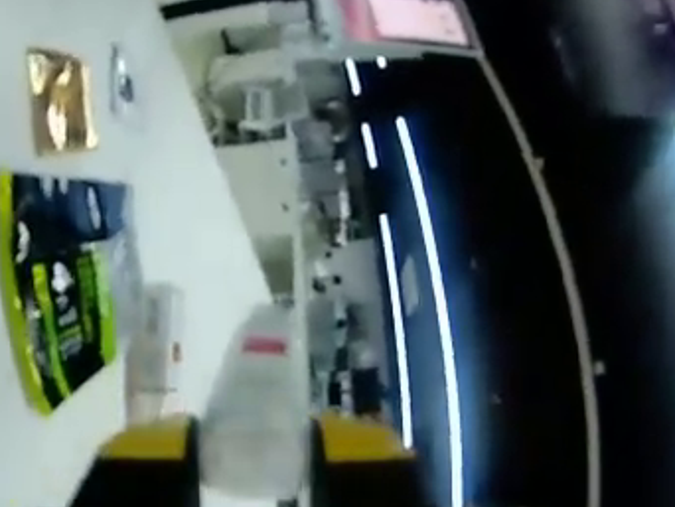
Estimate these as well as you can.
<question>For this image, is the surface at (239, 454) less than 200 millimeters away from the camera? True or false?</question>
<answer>true</answer>
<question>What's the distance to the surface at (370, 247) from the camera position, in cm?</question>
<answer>571.0 centimeters</answer>
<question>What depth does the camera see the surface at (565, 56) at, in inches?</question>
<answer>19.6 inches</answer>
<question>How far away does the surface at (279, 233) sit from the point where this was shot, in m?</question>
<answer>2.703 meters</answer>
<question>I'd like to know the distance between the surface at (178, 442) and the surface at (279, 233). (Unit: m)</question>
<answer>2.643 meters</answer>
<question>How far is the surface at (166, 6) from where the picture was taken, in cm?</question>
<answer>59.7 centimeters</answer>
